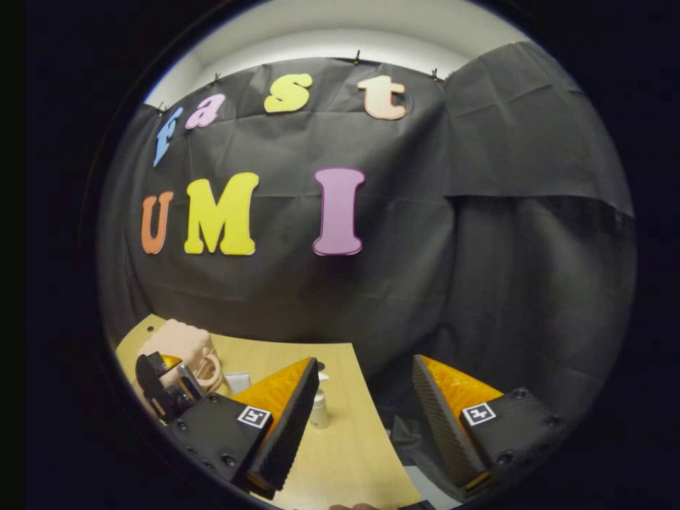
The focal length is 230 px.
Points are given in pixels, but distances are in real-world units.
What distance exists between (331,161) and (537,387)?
109.3 centimetres

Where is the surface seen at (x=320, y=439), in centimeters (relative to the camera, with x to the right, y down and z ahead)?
(-6.2, 47.7, 37.0)

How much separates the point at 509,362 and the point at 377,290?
565 mm

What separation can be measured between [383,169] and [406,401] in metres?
1.193

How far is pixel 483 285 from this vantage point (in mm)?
690

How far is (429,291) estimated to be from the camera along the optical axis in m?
0.867

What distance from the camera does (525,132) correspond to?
1.465ft

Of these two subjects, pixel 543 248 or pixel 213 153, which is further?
pixel 213 153

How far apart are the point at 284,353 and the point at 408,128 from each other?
108.7 centimetres

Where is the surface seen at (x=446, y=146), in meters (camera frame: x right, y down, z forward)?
(0.431, -0.538, 0.814)

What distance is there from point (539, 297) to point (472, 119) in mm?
780

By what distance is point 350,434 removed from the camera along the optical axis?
15.51 inches

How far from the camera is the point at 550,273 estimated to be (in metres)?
0.438

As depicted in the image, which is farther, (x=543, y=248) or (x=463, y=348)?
(x=463, y=348)

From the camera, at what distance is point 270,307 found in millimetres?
804

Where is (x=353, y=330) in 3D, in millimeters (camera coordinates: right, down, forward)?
(47, 323, 841)

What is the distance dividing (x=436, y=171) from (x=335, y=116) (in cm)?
47.0

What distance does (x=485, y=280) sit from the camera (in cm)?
68.3

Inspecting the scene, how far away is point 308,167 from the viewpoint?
0.764 metres

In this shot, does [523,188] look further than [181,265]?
No

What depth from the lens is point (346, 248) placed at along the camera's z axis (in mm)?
798
